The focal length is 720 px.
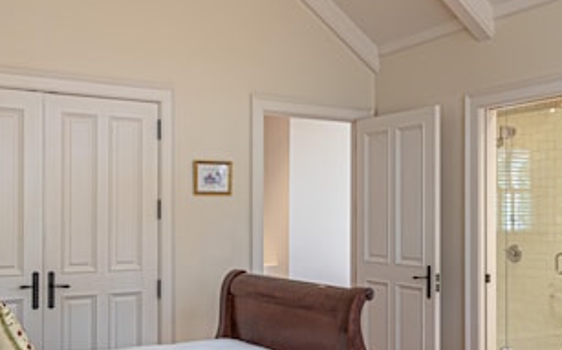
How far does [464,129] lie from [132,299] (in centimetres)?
246

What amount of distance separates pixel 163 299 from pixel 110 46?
5.47ft

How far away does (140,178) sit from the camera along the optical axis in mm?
4705

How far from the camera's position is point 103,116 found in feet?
15.0

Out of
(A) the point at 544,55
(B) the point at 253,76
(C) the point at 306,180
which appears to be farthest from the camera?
(C) the point at 306,180

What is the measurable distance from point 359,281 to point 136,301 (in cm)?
175

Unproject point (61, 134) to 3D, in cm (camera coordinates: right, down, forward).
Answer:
(-135, -25, 445)

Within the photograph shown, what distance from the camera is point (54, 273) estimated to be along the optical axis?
441 cm

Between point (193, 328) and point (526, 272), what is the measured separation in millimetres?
2611

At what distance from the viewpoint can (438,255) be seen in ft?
15.7

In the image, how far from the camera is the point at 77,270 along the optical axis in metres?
4.49

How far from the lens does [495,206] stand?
481cm

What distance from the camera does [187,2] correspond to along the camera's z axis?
16.1 feet

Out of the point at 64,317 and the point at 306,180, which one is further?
the point at 306,180

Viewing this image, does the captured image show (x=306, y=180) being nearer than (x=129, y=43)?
No

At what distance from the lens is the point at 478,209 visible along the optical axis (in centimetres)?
471

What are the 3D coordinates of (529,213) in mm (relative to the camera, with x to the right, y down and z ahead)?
(1944, 299, 5600)

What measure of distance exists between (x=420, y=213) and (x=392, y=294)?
2.16 feet

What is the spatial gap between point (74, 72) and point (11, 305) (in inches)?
56.9

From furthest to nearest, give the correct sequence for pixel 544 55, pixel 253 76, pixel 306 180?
pixel 306 180
pixel 253 76
pixel 544 55

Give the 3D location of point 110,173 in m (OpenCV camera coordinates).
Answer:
(-1.08, -0.01, 4.61)

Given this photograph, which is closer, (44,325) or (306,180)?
(44,325)

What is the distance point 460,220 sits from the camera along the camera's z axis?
487cm
